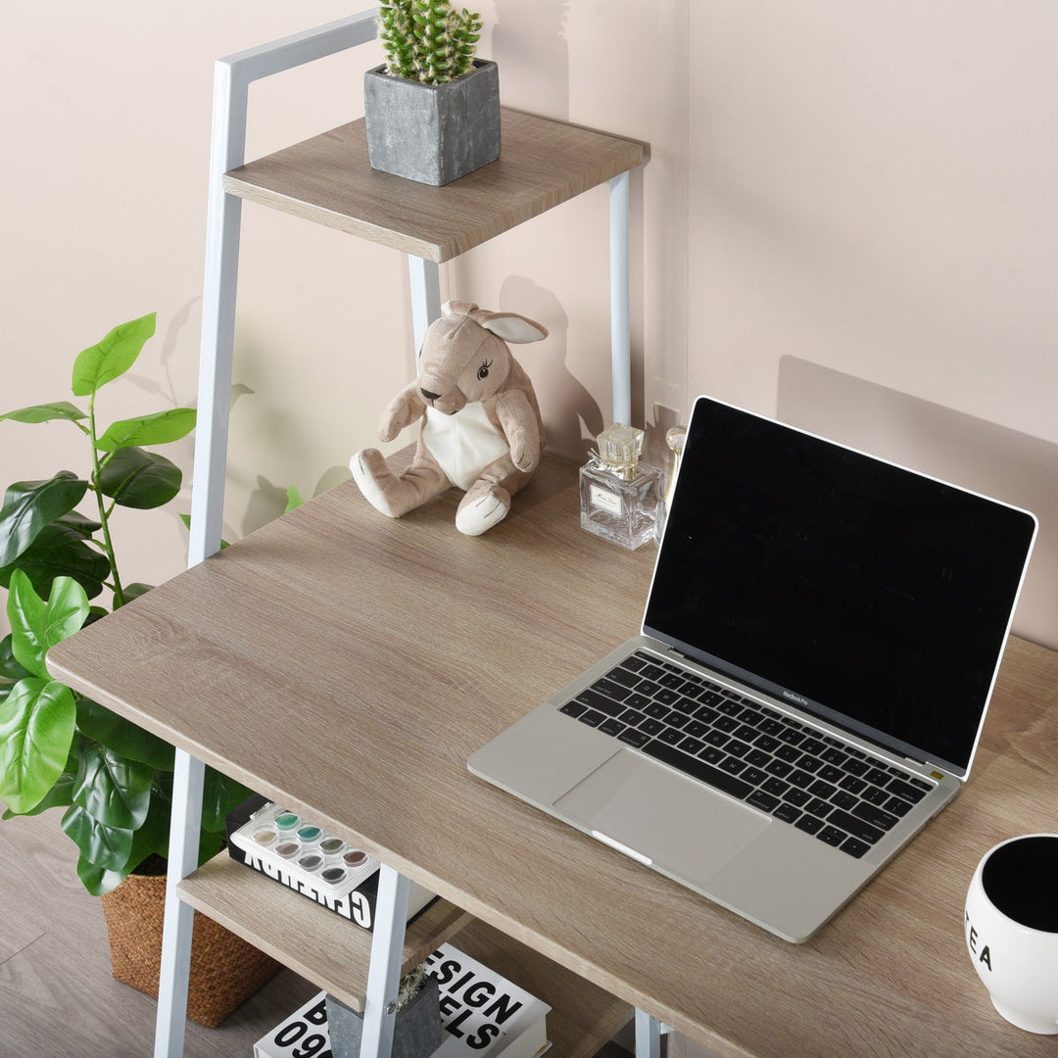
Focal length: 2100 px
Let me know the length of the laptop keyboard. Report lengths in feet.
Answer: 0.8 ft
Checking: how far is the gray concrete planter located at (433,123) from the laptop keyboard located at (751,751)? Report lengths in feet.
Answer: 1.8 ft
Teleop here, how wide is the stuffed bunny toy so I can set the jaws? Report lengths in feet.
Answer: 0.4 ft
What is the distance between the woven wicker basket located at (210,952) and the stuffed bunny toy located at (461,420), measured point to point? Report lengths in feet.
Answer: 2.4 ft
